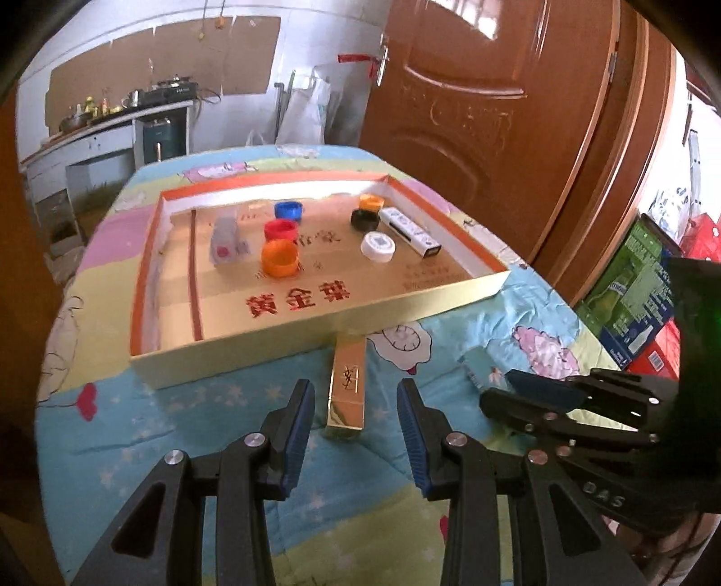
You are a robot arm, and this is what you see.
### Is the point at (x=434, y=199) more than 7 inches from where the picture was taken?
Yes

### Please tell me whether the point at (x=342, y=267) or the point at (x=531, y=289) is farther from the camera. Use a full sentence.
Checking the point at (x=342, y=267) against the point at (x=531, y=289), the farther from the camera turns out to be the point at (x=531, y=289).

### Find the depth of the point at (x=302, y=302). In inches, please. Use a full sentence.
The distance from the camera to the point at (x=302, y=302) comes out to 8 inches.

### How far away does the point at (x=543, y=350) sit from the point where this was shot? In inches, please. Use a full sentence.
By my estimate, the point at (x=543, y=350) is 8 inches from the camera.

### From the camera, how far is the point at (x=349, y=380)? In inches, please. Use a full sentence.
The point at (x=349, y=380) is at a depth of 6 inches.

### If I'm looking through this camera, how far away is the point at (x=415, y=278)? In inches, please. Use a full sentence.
Seen from the camera, the point at (x=415, y=278) lies at a depth of 9 inches.

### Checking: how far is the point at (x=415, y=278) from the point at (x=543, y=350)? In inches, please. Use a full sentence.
The point at (x=415, y=278) and the point at (x=543, y=350) are 6 inches apart.

